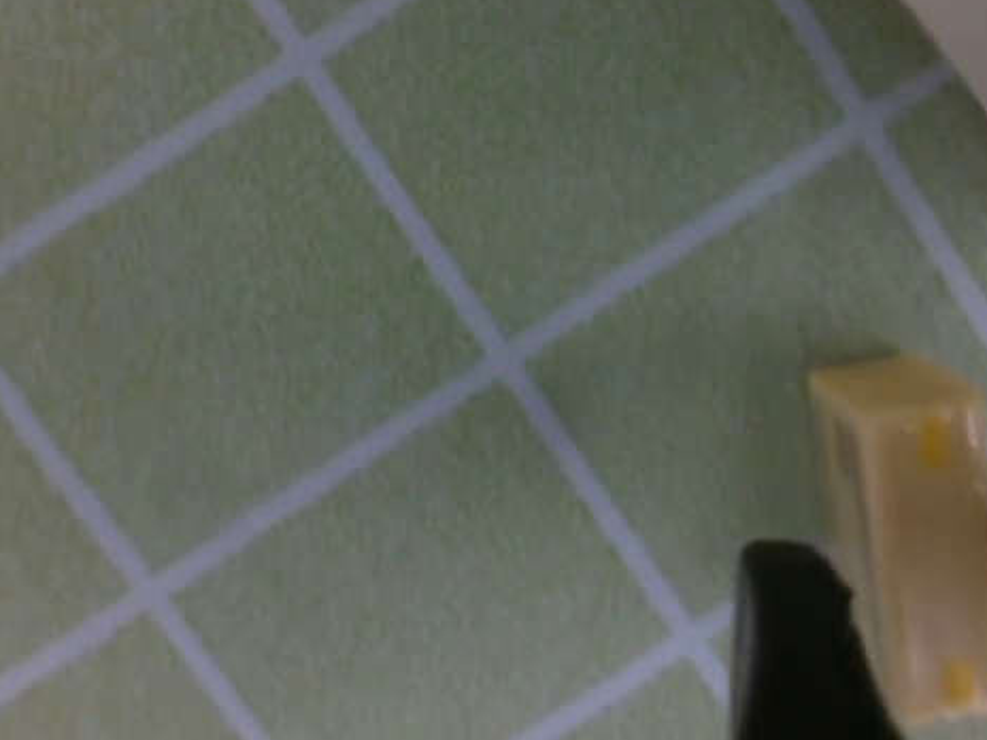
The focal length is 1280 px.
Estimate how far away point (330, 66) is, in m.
0.153
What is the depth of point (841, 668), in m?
0.087
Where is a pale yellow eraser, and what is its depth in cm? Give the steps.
Pixel: (900, 424)
Edge pixels: (892, 357), (941, 717)
Apparent span = sqrt((941 - 892)**2 + (717 - 357)**2) = 363 px
Physical span ~ 4.1 cm
Distance = focal length * physical span / apparent span = 1280 * 4.1 / 363 = 14.5 cm
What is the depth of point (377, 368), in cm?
15.9
